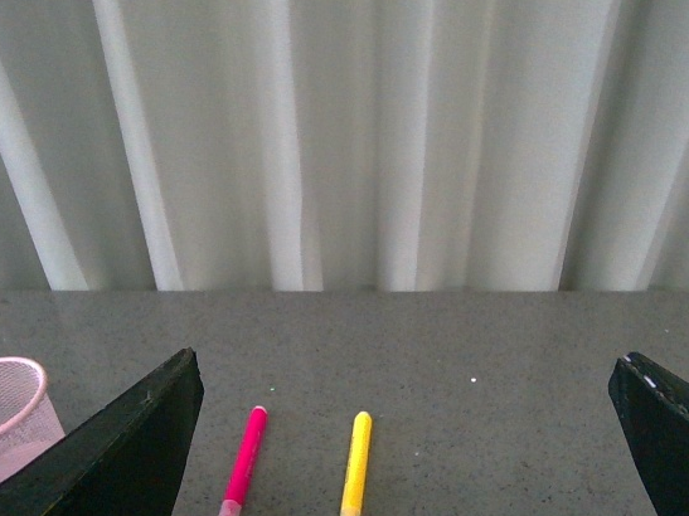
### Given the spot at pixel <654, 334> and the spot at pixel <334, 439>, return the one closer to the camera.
spot at pixel <334, 439>

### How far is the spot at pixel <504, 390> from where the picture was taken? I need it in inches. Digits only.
19.1

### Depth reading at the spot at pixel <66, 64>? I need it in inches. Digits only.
21.6

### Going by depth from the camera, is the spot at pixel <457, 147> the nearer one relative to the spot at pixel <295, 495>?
nope

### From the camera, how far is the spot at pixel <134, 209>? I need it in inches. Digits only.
25.6

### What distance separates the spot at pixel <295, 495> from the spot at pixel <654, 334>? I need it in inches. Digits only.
17.1

